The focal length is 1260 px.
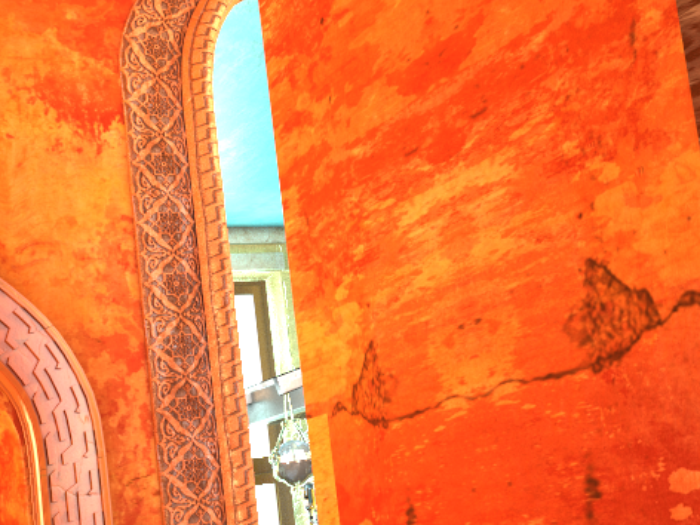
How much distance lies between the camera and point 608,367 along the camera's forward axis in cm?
152

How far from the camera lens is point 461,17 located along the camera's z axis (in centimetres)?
180

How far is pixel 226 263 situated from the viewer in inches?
176

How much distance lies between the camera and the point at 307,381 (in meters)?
2.25

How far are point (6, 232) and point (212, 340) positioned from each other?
0.71 m

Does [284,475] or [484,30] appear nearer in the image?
[484,30]

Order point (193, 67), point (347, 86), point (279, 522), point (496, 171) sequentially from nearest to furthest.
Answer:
point (496, 171), point (347, 86), point (193, 67), point (279, 522)

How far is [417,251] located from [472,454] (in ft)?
1.06

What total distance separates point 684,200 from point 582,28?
290mm

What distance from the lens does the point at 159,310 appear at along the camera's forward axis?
4.40 meters

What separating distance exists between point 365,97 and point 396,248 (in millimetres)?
256

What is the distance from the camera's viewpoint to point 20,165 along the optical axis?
4.33 meters

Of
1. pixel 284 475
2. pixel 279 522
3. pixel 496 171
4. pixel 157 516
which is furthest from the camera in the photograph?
pixel 279 522

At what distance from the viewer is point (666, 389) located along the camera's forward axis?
1426 millimetres

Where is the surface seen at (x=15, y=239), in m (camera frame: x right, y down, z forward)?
(-1.00, -0.07, 4.28)

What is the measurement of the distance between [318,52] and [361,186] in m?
0.27

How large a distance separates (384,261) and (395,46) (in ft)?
1.08

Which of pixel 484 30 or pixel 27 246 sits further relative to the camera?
pixel 27 246

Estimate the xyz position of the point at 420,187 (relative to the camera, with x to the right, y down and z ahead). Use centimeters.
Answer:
(10, -11, 190)

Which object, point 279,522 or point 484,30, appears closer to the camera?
point 484,30

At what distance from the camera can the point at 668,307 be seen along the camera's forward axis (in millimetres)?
1422

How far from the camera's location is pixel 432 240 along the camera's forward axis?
1.88m

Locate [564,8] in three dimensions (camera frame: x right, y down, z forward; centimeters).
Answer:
(26, -32, 159)
